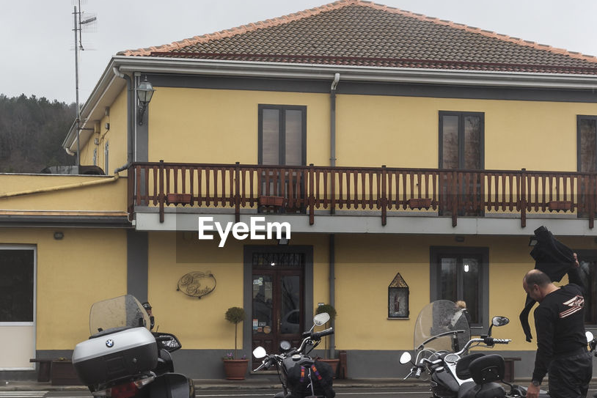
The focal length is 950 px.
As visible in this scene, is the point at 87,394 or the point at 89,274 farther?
the point at 89,274

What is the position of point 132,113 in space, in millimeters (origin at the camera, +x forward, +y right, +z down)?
(20229, -3494, -1788)

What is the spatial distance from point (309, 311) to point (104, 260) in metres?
4.39

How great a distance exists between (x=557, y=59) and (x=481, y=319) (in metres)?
6.84

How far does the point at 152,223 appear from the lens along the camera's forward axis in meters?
18.9

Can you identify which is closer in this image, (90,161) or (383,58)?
(383,58)

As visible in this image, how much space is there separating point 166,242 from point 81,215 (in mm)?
1782

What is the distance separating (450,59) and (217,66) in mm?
5472

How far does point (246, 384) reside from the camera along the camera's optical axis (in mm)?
18670

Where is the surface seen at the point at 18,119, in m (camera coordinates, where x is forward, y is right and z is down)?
(60.85, -17.67, -5.04)

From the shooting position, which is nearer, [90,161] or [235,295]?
[235,295]

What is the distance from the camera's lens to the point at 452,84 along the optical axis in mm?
21073

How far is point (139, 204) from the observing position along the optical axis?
19007 mm

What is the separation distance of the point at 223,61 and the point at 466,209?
598 cm

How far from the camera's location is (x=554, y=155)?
2136cm

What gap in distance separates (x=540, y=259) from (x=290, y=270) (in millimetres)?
12832

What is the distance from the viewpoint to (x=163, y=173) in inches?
749

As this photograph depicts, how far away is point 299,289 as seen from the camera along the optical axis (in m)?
20.3

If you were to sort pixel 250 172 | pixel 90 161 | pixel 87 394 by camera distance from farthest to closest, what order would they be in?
pixel 90 161, pixel 250 172, pixel 87 394

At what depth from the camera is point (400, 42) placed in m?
23.3

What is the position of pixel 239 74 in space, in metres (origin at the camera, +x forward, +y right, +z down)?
(20.24, -1.24, -2.63)

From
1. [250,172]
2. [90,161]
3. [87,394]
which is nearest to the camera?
[87,394]

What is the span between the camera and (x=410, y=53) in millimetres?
22130
